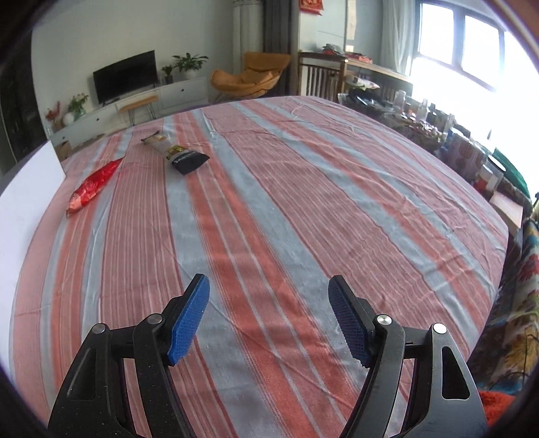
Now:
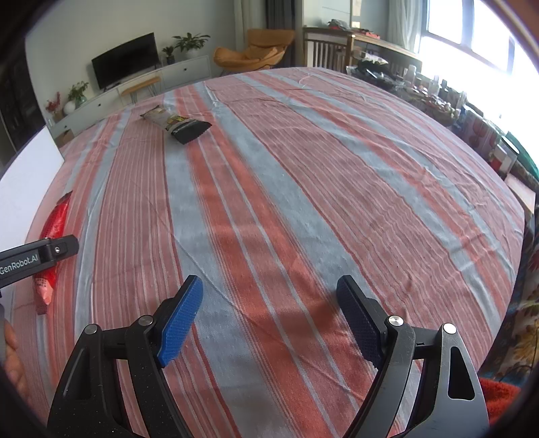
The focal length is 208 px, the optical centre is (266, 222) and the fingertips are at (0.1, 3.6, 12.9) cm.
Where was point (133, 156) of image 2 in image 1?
[136, 182]
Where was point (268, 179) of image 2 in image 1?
[260, 212]
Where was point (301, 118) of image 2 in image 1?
[291, 152]
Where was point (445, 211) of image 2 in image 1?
[421, 237]
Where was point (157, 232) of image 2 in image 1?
[161, 256]
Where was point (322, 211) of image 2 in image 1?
[306, 241]
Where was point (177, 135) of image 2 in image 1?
[178, 165]
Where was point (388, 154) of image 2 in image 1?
[370, 186]
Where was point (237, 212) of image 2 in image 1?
[232, 241]
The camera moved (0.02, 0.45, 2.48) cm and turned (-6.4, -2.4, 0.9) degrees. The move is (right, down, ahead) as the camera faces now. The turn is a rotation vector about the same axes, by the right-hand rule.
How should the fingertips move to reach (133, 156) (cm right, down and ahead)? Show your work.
Same point in image 1: (136, 182)
Lens distortion: too large to triangulate
Depth: about 22.3 cm
Right of the camera: about -17.5 cm
Down from the camera: about -8.7 cm
Offset = (right, down, depth) - fingertips = (-17.5, -8.7, 22.3) - (0.1, 3.6, 12.9) = (-17.6, -12.3, 9.4) cm
Would the fingertips close on that exact spot? no
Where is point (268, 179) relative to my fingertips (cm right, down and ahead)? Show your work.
Same point in image 1: (260, 212)
Lens distortion: small
Corrected for the turn = (260, 212) rotated by (6.4, 2.4, -0.9) degrees = (268, 189)
Parallax in y = 189 - 179 = 10 px
Pixels from centre = 189 - 222 = -33 px
Depth = (focal length * move down - pixels from centre * move ahead) / parallax = (208 * 0.45 - (-33) * 2.48) / 10 = (93.6 - (-81.84)) / 10 = 175.44 / 10 = 17.5 cm
Right of the camera = (x - centre x) * depth / focal length = (268 - 266) * 17.5 / 208 = 0.2 cm
Down from the camera = (y - centre y) * depth / focal length = (179 - 222) * 17.5 / 208 = -3.6 cm
Offset = (right, down, depth) - fingertips = (0.2, -3.6, 17.5) - (0.1, 3.6, 12.9) = (0.1, -7.2, 4.6) cm
Would the fingertips close on that exact spot? no
